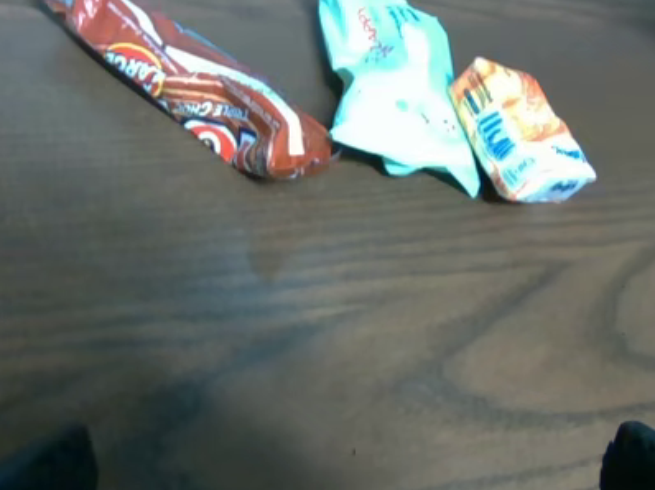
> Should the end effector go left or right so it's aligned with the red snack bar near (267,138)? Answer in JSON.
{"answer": "left"}
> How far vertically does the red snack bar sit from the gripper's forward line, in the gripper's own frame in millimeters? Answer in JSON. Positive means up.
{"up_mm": 22}
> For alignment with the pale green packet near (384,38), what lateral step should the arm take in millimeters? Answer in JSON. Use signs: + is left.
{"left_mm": -20}
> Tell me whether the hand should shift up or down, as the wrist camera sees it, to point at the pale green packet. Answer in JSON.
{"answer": "up"}
